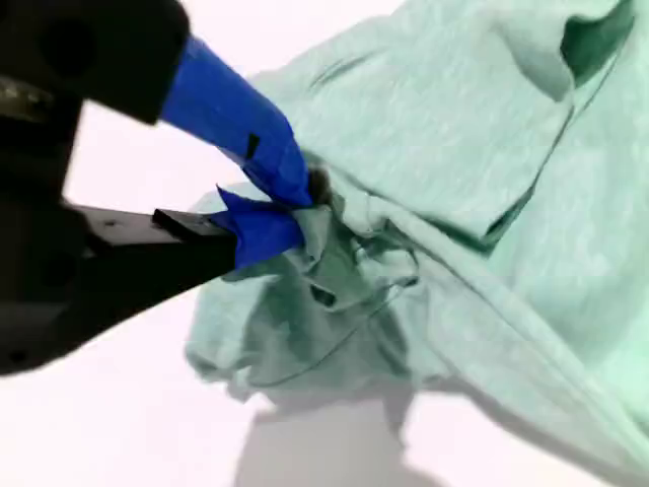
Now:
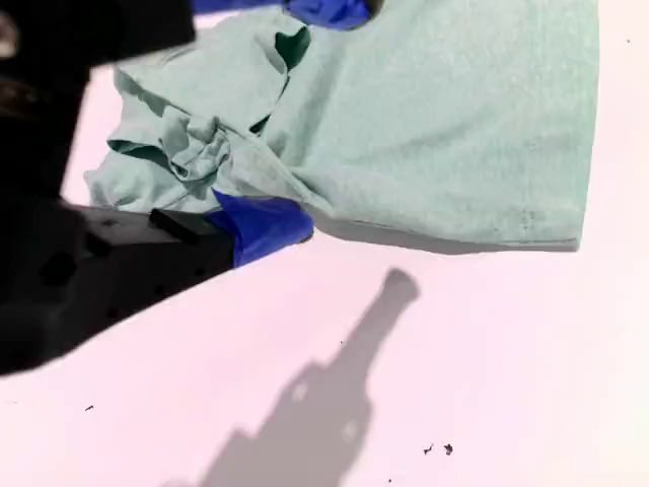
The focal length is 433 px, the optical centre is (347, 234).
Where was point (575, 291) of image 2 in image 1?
out of view
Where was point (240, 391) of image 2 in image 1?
out of view
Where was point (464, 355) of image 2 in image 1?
out of view
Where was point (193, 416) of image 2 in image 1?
out of view
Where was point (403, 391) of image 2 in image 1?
out of view
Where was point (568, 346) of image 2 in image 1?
out of view
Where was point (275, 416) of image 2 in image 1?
out of view
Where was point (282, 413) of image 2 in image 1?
out of view
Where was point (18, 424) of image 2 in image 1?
out of view
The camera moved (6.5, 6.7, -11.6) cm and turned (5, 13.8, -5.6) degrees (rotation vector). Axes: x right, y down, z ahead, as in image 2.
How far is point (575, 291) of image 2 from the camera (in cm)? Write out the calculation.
Match in image 1: out of view, so can't triangulate
Depth by eye: about 14.4 cm
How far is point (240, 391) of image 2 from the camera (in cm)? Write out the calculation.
Match in image 1: out of view, so can't triangulate
Depth by eye: about 17.7 cm
